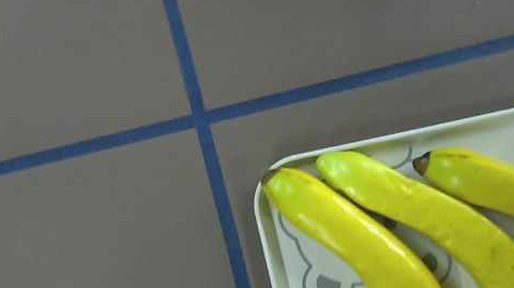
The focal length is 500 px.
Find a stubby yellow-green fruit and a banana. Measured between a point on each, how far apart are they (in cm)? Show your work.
Stubby yellow-green fruit: pixel (479, 179), depth ≈ 31.7 cm
Banana: pixel (491, 257), depth ≈ 31.5 cm
Difference in the image plane ≈ 4.9 cm
Depth difference = 31.7 - 31.5 = 0.2 cm
Straight-line distance = sqrt(difference in the image plane^2 + depth difference^2) = sqrt(4.9^2 + 0.2^2) = 4.9 cm
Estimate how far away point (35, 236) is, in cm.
35.7
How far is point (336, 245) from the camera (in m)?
0.32
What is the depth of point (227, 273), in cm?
35.2
